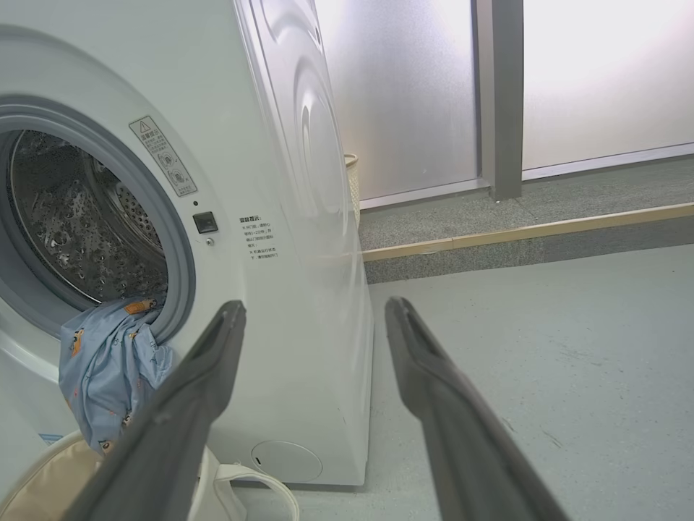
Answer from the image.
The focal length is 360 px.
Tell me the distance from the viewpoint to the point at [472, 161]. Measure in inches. It's about 50.2 inches away.
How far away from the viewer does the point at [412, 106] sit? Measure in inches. 46.9 inches from the camera.
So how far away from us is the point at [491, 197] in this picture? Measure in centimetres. Looks like 123.3 centimetres.
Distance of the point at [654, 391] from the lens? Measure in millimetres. It's roughly 632 millimetres from the lens.
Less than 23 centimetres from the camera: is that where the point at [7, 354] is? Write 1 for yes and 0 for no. 0
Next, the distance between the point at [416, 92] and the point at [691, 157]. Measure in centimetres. Approximately 90.8 centimetres.
